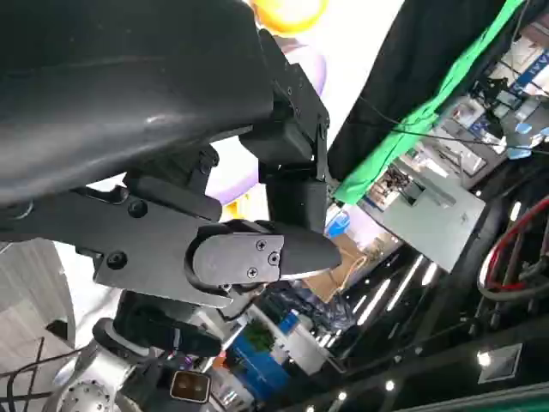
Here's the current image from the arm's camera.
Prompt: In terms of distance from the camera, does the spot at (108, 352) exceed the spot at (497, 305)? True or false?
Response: False.

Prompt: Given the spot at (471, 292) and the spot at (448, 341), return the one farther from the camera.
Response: The spot at (471, 292).

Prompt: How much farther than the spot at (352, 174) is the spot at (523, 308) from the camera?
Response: About 2.35 m.

